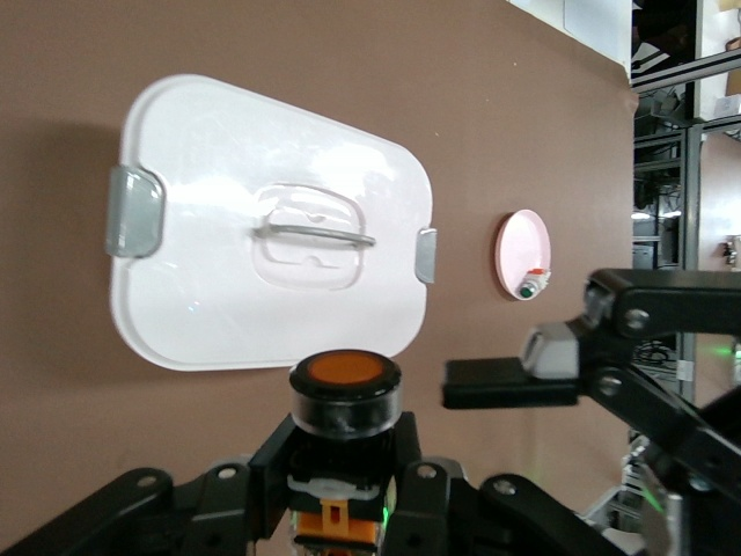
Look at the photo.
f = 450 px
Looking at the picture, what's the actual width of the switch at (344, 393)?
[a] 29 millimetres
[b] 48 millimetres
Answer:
a
